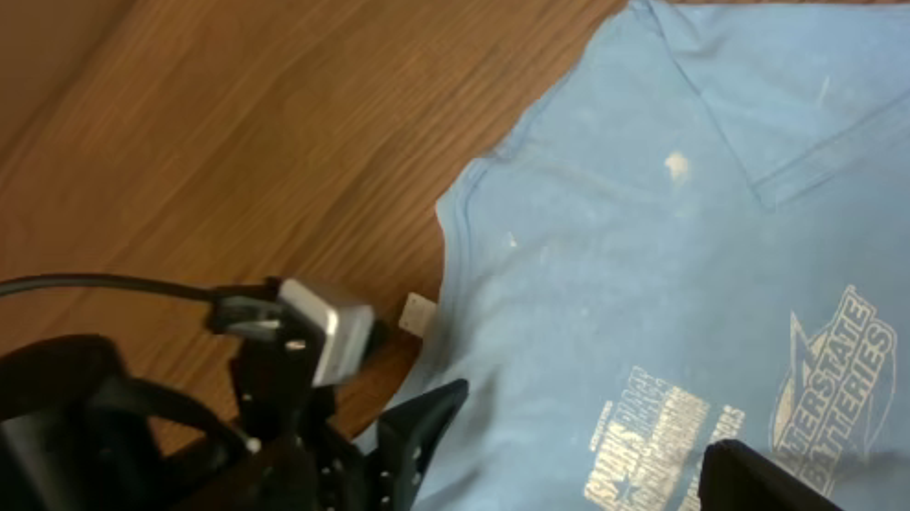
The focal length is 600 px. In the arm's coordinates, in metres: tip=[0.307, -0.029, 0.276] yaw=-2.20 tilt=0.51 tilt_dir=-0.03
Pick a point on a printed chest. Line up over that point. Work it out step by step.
Printed chest: pixel (660, 447)
Going straight down, the gripper lands at: (648, 303)
Offset right in the picture ~ 0.009 m
Offset up in the picture ~ -0.089 m
Picture right, in the arm's axes = (cos(yaw), sin(yaw)) = (cos(-2.20), sin(-2.20)) = (-0.589, -0.808)
Picture up, in the arm's axes = (-sin(yaw), cos(yaw)) = (0.808, -0.589)
Move = offset right * picture right + offset up * picture up = 0.009 * (-0.589, -0.808) + (-0.089) * (0.808, -0.589) = (-0.077, 0.045) m
New position = tip + move = (0.307, -0.029) + (-0.077, 0.045) = (0.230, 0.016) m
Length of the move = sqrt((-0.077)**2 + 0.045**2) = 0.089 m
Lined up before moving (within 0.02 m)? 0.089 >= 0.02, so no
